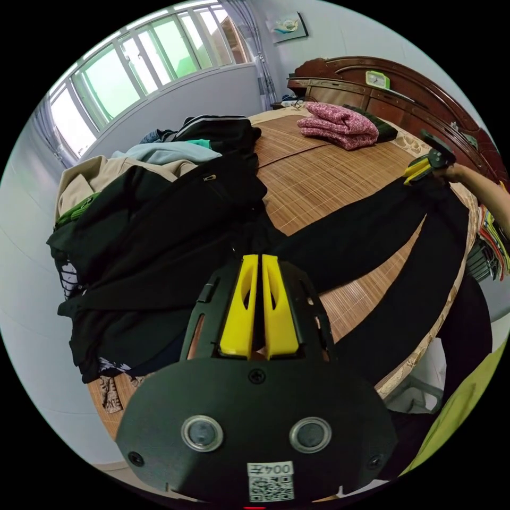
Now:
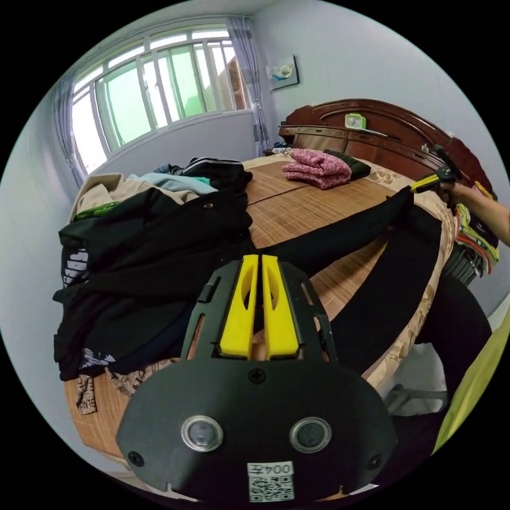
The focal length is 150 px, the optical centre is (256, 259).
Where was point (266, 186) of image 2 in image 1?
[279, 144]
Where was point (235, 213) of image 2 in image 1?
[245, 184]
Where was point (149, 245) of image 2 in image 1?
[139, 245]
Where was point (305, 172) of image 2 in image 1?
[326, 128]
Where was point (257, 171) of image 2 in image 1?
[267, 126]
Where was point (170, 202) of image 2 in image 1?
[158, 180]
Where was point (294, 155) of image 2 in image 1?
[312, 109]
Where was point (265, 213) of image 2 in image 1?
[281, 179]
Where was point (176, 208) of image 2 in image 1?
[167, 188]
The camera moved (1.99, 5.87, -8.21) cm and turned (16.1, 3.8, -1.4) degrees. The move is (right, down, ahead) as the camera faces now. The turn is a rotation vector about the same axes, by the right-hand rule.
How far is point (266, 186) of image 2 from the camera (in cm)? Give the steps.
In image 1: (279, 144)
Lens distortion: too large to triangulate
Depth ~ 81.5 cm
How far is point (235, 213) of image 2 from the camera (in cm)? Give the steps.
In image 1: (245, 184)
Lens distortion: too large to triangulate
Depth ~ 44.0 cm
